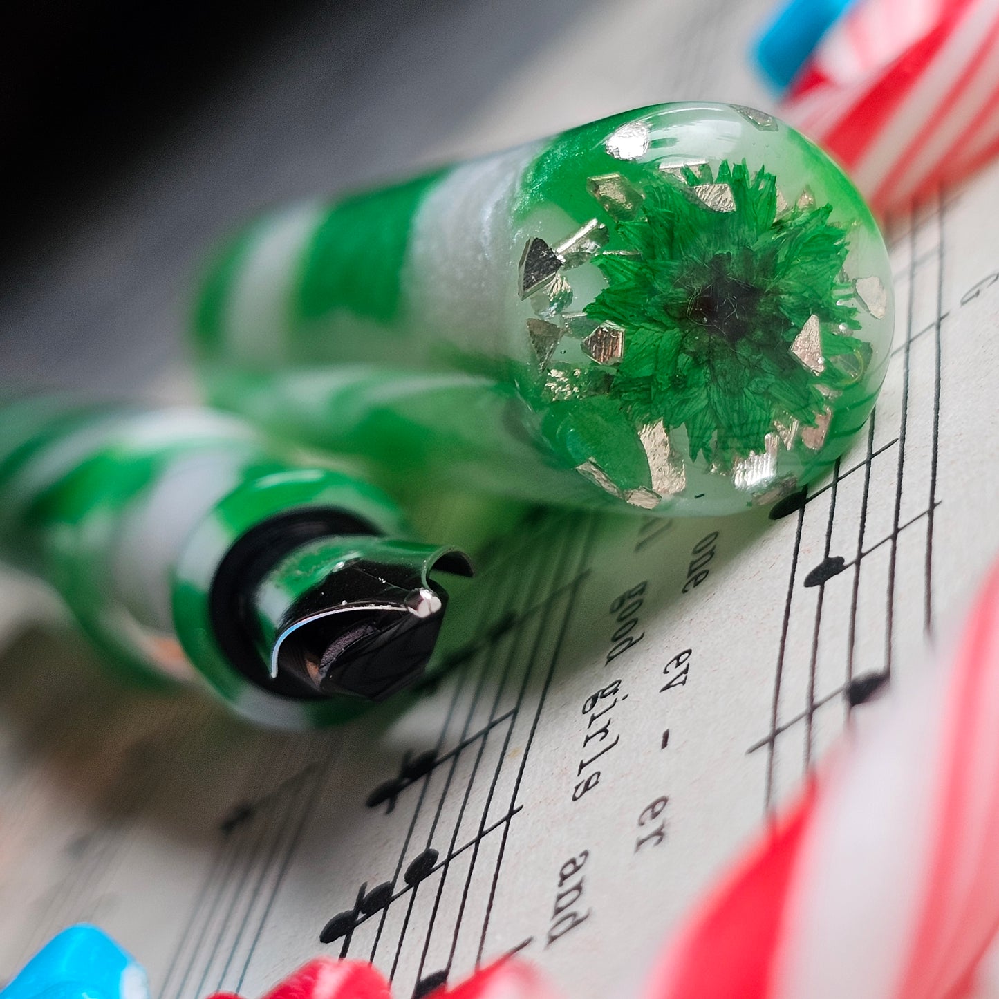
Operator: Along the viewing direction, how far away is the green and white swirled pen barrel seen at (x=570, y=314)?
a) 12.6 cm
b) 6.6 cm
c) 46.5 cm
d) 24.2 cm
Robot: b
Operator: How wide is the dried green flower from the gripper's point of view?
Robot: 1.1 cm
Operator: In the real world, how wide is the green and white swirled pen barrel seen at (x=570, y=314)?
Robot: 1.5 cm
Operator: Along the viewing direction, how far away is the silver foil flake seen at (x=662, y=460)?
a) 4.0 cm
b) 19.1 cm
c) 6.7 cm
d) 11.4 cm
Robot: c
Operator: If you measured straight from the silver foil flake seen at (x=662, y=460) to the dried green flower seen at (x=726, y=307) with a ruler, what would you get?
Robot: 0.7 cm
